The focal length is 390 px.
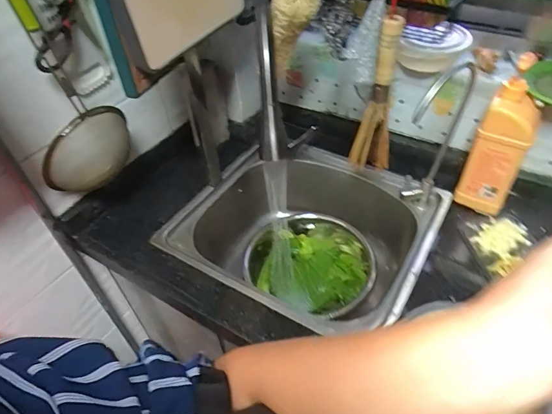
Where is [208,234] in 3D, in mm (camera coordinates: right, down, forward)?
(-146, 59, 842)

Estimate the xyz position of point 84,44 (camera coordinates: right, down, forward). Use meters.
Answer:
(-0.306, -0.260, 0.627)

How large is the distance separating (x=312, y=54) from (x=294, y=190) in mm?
313

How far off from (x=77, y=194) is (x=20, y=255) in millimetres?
143

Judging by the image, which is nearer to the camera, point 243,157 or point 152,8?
point 152,8

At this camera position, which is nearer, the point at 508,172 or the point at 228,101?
the point at 508,172

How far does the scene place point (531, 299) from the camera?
218mm

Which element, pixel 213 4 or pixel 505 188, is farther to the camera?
pixel 505 188

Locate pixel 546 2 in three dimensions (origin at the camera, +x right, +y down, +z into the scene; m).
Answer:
(0.447, -0.339, 0.634)

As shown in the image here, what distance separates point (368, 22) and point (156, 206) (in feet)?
1.886

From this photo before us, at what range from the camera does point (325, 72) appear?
84.7 centimetres

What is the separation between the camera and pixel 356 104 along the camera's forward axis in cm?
87.9

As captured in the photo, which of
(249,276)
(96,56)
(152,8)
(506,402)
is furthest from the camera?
(249,276)

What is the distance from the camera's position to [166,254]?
71.1 cm

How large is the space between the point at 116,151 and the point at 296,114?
0.408 metres

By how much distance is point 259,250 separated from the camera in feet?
2.875

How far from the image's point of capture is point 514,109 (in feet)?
2.062

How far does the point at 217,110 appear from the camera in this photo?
88.5cm

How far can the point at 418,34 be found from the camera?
64.8 cm

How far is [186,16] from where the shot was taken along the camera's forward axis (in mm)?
609

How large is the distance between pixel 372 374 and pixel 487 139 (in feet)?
1.826

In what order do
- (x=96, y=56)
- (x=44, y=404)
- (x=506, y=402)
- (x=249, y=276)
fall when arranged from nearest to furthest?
(x=44, y=404) < (x=506, y=402) < (x=96, y=56) < (x=249, y=276)

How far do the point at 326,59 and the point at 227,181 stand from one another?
342mm
